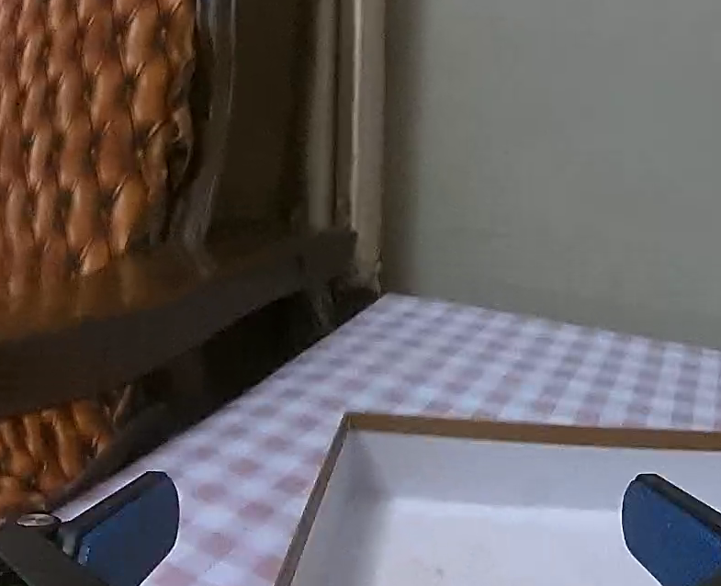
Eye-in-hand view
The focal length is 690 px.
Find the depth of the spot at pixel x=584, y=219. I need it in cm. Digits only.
58.0
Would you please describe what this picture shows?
An open gripper with blue-padded fingers is near an open white-lined box on a checkered tablecloth, with a dark-framed chair with a woven-look orange-brown back and a plain grey-green wall behind.
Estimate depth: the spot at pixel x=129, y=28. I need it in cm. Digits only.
53.9
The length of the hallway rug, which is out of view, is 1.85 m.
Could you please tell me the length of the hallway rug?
It is 1.85 m.
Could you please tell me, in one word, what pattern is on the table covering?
Checkered
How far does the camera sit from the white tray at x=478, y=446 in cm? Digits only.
30.4
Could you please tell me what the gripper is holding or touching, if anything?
The gripper does not appear to be holding anything.
